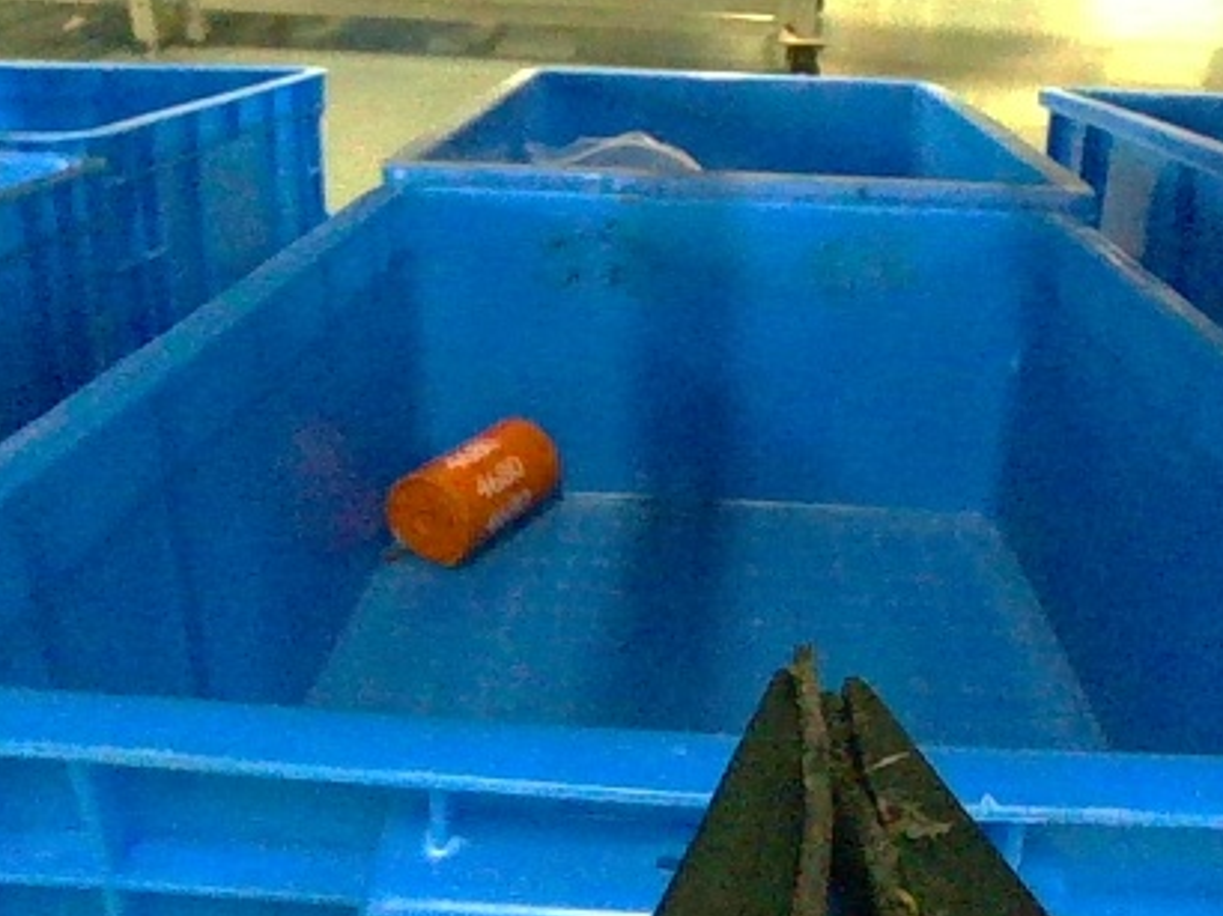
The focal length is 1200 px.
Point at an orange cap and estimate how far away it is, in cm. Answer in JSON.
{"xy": [460, 499], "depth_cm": 53.4}
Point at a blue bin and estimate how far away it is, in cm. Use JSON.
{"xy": [123, 732], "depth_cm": 17.4}
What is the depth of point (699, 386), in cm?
59.1
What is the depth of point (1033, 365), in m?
0.555
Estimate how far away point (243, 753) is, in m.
0.171
